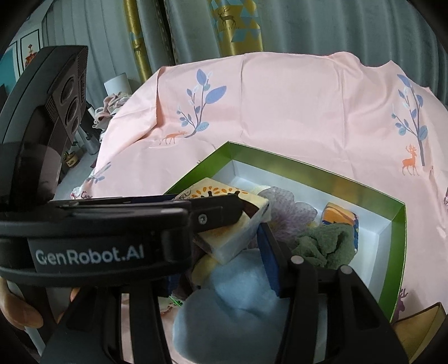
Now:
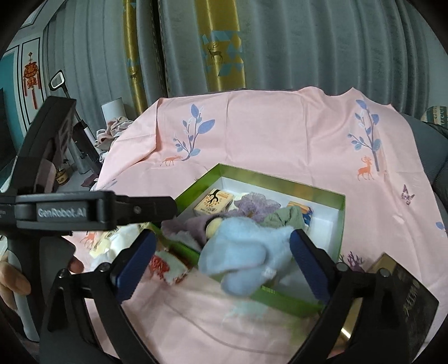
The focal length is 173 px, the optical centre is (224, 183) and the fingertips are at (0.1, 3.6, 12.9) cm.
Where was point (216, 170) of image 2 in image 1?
[224, 151]
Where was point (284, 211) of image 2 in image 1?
[326, 234]
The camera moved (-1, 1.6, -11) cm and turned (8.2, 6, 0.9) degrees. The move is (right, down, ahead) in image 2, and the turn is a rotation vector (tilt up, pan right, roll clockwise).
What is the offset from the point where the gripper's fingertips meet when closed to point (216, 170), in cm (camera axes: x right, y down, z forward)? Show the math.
Match in image 1: (224, 151)
Lens distortion: small
Corrected for the turn = (224, 151) rotated by (-8.2, -6, -0.9) degrees = (206, 176)
Parallax in x = 206 - 216 = -10 px
Pixels from centre = 206 - 224 = -18 px
Depth = (focal length * move right - pixels from centre * move ahead) / parallax = (173 * (-1) - (-18) * (-11)) / (-10) = (-173 - 198) / (-10) = -371 / (-10) = 37.1 cm
Right of the camera: about -1.9 cm
Down from the camera: about -2.7 cm
From the fingertips = (right, down, depth) - fingertips = (-1.9, -2.7, 37.1) - (0.1, 3.6, 12.9) = (-2.0, -6.3, 24.2) cm
Between the fingers? no
